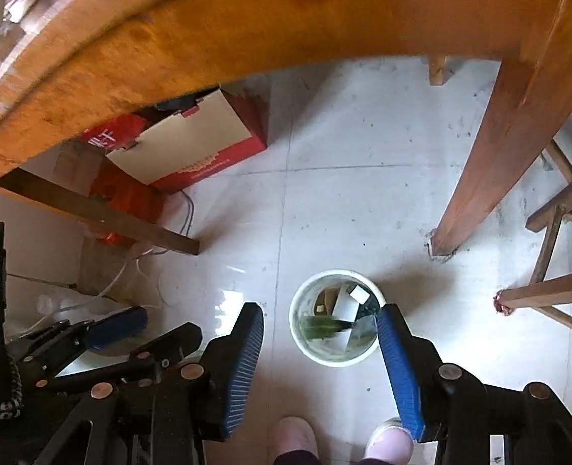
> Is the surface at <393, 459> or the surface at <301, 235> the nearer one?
The surface at <393, 459>.
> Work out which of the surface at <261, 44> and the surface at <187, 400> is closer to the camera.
The surface at <187, 400>.
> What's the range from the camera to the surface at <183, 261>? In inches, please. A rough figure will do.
About 36 in.
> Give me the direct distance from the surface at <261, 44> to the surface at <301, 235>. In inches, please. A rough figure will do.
About 27 in.
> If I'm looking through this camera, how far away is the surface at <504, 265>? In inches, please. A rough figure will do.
About 24 in.
